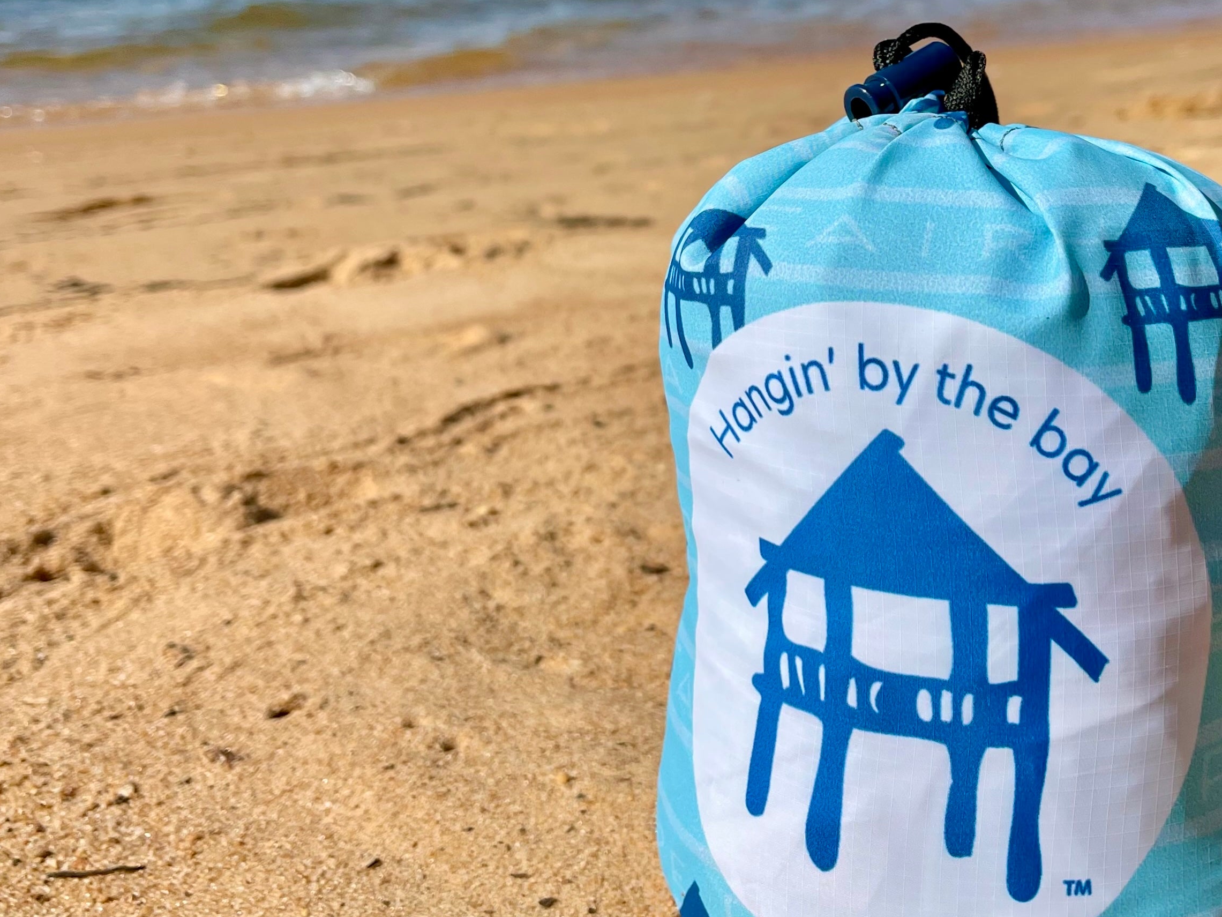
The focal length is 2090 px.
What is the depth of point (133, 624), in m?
0.559
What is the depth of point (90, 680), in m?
0.527
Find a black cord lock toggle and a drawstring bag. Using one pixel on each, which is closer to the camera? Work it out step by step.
Black cord lock toggle: at (925, 75), depth ≈ 43.0 cm
Drawstring bag: at (987, 594), depth ≈ 36.6 cm
Comparison: 36.6 < 43.0
Closer to the camera: drawstring bag
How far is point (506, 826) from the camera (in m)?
0.470
